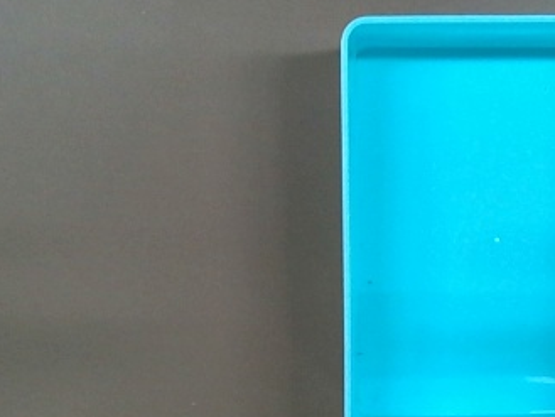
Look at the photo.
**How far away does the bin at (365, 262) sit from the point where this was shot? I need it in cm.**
50.6

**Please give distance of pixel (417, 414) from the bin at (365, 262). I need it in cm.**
13.8

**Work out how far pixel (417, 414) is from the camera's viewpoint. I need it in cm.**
52.4

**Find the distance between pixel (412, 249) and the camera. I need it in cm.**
50.1

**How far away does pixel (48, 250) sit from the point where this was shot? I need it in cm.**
52.8

